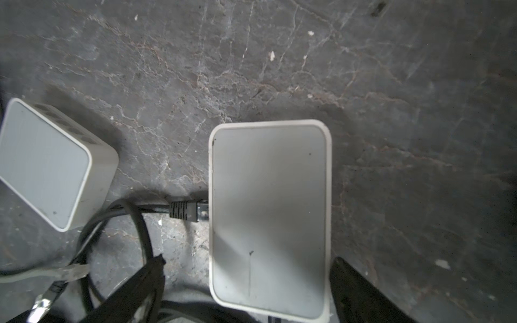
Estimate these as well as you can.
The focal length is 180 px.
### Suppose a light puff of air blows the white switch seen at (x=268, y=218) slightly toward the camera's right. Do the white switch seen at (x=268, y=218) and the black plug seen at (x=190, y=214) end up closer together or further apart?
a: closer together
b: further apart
b: further apart

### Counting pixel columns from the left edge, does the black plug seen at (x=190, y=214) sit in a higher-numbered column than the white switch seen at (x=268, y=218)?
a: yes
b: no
b: no

